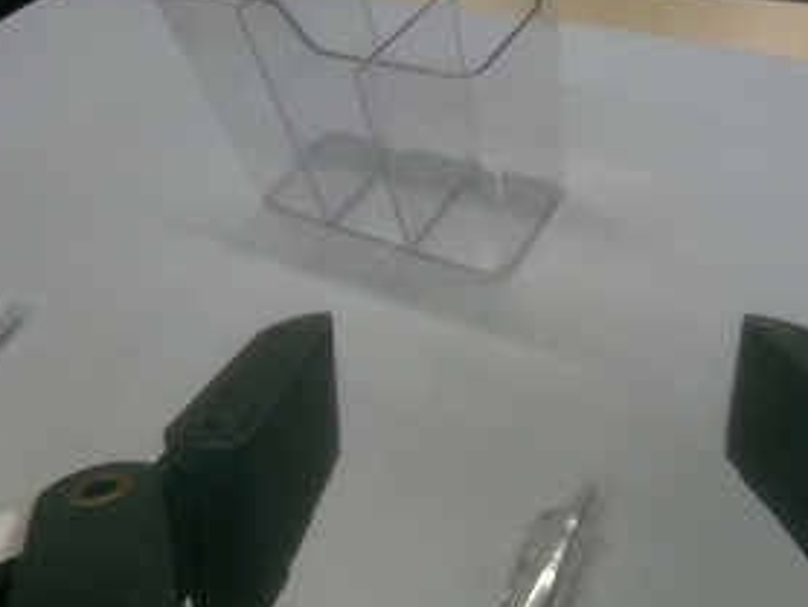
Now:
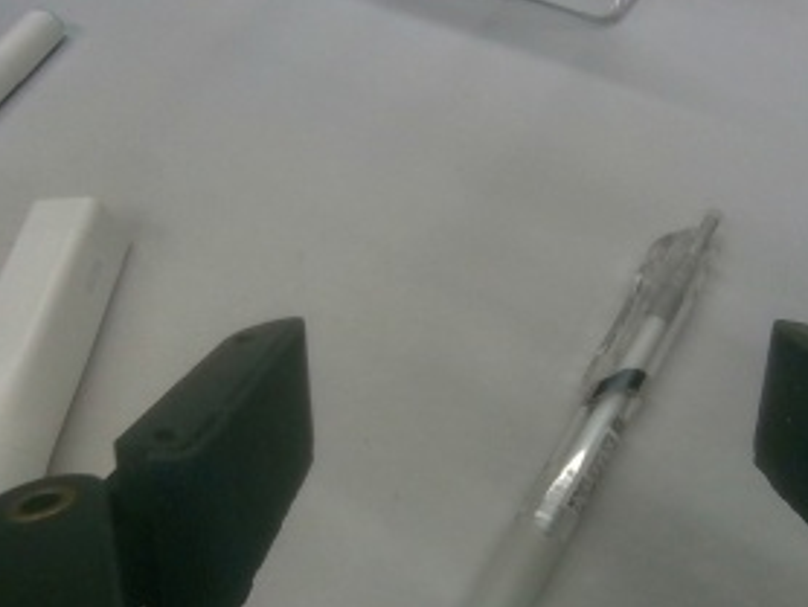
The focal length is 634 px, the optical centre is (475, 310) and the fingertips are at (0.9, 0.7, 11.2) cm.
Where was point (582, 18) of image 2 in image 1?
[477, 274]
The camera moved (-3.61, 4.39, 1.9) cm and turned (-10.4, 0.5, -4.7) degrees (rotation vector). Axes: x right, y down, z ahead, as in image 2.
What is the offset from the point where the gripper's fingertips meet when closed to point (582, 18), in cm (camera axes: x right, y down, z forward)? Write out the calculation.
Same point in image 1: (477, 274)
Lens distortion: small
With the camera's turn undone = (477, 274) rotated by (10.4, -0.5, 4.7) degrees = (479, 156)
Shift in y = 156 − 18 = 138 px
Pixels from centre = 156 − 310 = -154 px
Depth = (focal length × move down − pixels from centre × move ahead) ÷ shift = (634 × 4.39 − (-154) × 1.9) ÷ 138 = (2783.26 − (-292.6)) ÷ 138 = 3075.86 ÷ 138 = 22.3 cm
Right of the camera = (x − centre x) × depth ÷ focal length = (582 − 475) × 22.3 ÷ 634 = 3.8 cm
Down from the camera = (y − centre y) × depth ÷ focal length = (18 − 310) × 22.3 ÷ 634 = -10.3 cm
From the fingertips = (right, down, depth) − fingertips = (3.8, -10.3, 22.3) − (0.9, 0.7, 11.2) = (2.9, -11.0, 11.1) cm
If I closed now, would that point be between the fingertips? no
